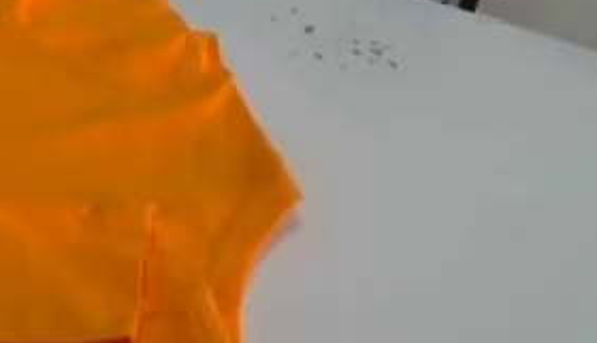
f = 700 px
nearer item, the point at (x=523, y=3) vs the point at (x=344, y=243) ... The point at (x=344, y=243).
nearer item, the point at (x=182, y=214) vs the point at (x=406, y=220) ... The point at (x=182, y=214).
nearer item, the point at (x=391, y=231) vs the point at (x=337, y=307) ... The point at (x=337, y=307).
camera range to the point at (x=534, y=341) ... 14.1 inches.
